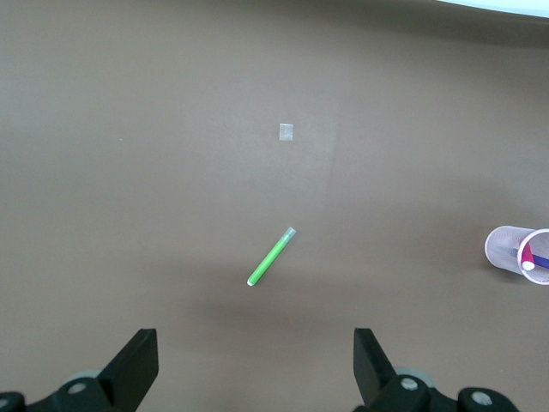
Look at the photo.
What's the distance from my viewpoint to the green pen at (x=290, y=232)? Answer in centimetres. 61.2
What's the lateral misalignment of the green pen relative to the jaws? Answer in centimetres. right 3.4
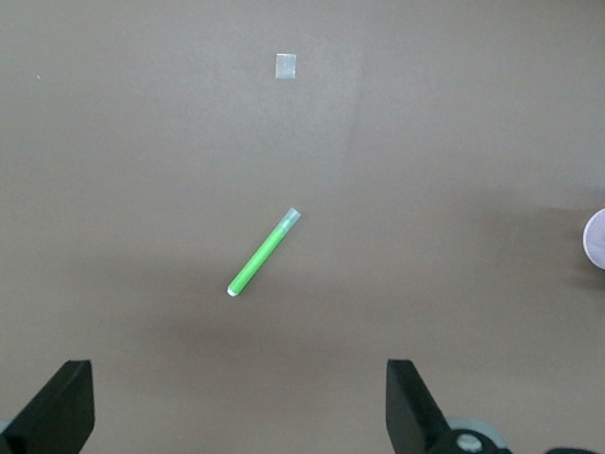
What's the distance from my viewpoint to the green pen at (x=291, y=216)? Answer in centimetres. 61.1
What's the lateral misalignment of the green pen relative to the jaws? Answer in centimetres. right 3.4
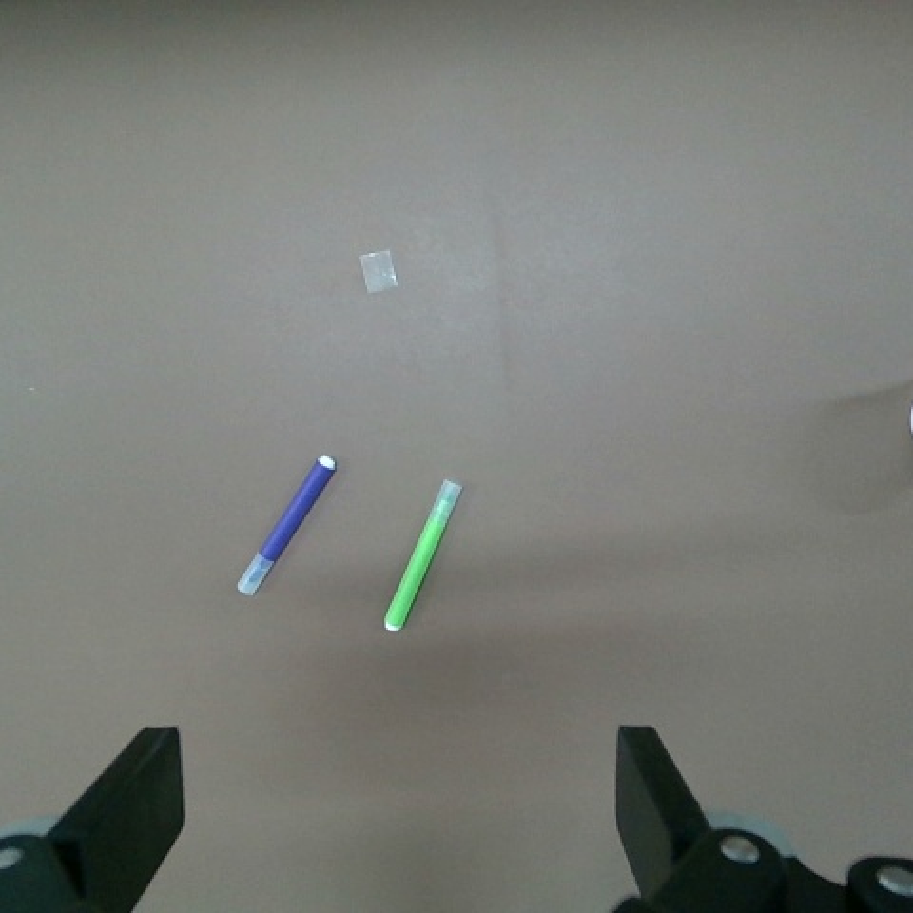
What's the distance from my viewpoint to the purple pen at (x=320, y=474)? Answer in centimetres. 59.2
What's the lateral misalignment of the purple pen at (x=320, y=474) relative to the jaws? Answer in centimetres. left 9.2
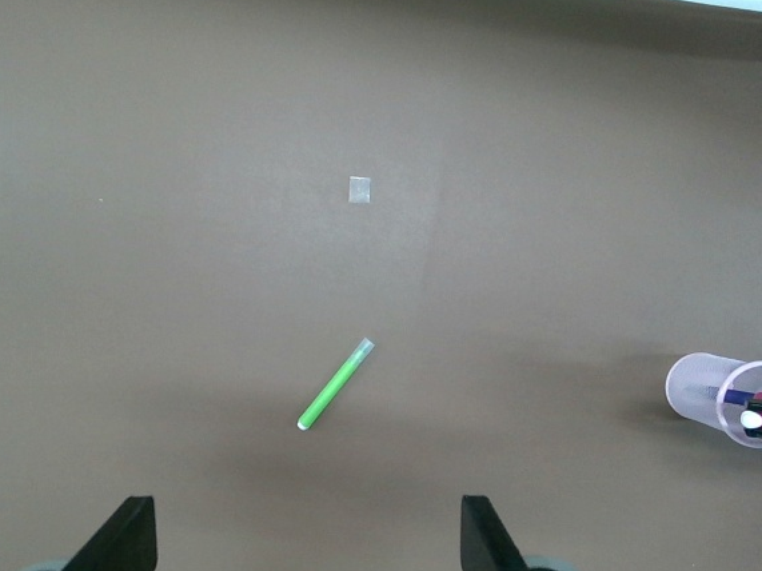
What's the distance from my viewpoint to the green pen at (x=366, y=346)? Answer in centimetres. 60.9
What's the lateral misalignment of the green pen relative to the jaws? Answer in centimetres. right 3.8
